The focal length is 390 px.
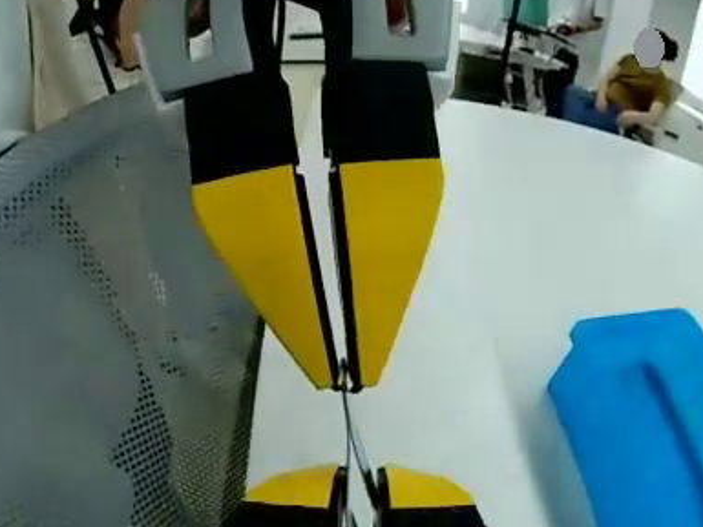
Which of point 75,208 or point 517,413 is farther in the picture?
point 517,413

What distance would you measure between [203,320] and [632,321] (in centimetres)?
26.0

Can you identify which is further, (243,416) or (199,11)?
(243,416)

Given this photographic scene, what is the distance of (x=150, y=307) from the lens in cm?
19.2

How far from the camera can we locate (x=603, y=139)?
62.8 cm

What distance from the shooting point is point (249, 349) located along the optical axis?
23.6cm

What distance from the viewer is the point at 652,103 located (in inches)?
56.44

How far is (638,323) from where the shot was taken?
0.611 ft

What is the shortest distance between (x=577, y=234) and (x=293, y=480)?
1.203ft

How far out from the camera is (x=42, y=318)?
0.135 meters

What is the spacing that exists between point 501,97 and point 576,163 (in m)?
2.050

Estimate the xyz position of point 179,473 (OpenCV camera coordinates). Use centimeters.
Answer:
(-9.2, 11.1, 16.9)

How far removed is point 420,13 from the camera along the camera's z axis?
0.235 feet

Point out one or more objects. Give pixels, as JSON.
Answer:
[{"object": "tweezers", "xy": [349, 444]}]

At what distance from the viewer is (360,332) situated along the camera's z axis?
75mm

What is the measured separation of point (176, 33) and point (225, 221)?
48 mm

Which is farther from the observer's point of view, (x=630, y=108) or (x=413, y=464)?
(x=630, y=108)

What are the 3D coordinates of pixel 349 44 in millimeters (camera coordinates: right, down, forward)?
(-1, -46, 71)
